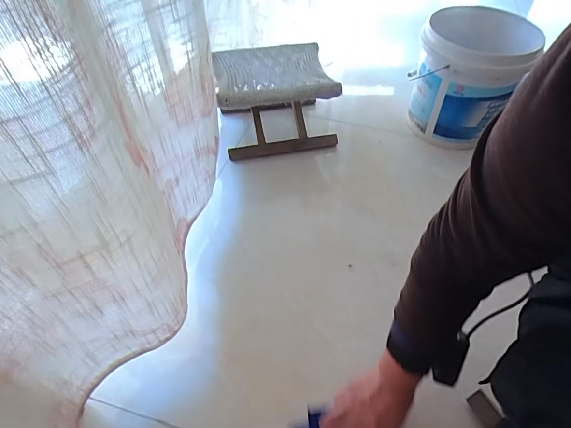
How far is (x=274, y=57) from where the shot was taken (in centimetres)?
90.6

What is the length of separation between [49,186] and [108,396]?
41.2 centimetres

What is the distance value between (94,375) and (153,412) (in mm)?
104

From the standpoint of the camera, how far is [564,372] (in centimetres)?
26.4

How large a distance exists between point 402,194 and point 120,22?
0.62 m

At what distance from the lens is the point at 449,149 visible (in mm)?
895

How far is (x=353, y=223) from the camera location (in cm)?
79.1

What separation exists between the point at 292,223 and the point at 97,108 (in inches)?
21.34

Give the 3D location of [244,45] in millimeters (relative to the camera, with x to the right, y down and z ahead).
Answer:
(-101, -421, 933)

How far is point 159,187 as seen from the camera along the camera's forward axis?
22.76 inches

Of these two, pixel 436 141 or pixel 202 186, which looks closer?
pixel 202 186

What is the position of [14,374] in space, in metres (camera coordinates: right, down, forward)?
(-0.275, 0.164, 0.394)

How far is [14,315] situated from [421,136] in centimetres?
89.3

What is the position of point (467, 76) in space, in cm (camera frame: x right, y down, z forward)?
(39.6, -29.8, 78.7)

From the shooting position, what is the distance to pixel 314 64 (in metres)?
0.86

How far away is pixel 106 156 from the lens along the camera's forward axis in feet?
1.10

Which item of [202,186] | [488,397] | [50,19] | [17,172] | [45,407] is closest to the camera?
[50,19]

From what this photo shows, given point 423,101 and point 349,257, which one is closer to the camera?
point 349,257

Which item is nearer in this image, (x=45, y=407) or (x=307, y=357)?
(x=45, y=407)

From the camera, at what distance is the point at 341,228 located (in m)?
0.79

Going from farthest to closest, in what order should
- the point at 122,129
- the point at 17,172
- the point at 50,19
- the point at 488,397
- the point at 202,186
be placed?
1. the point at 202,186
2. the point at 488,397
3. the point at 122,129
4. the point at 17,172
5. the point at 50,19

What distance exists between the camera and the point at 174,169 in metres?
0.60

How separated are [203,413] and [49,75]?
491mm
